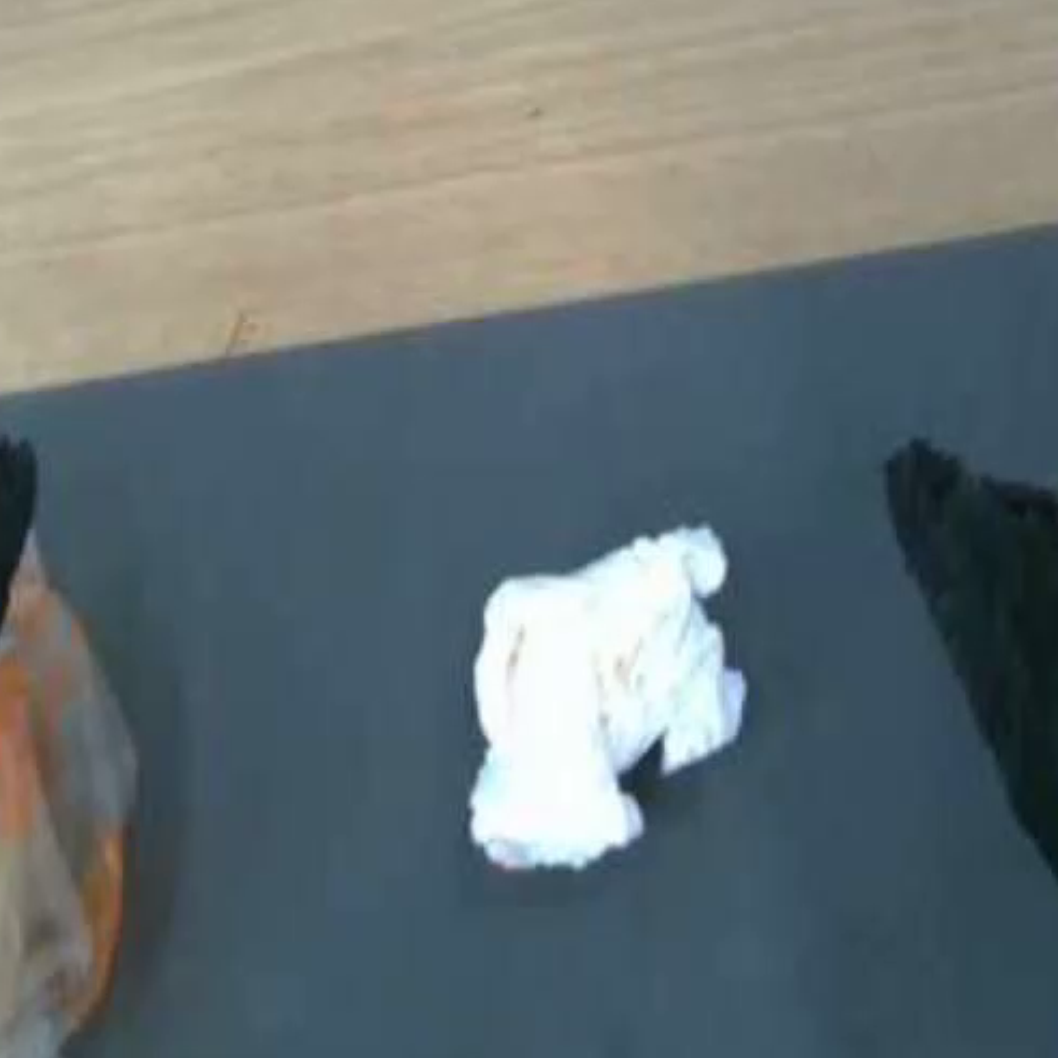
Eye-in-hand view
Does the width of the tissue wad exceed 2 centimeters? Yes.
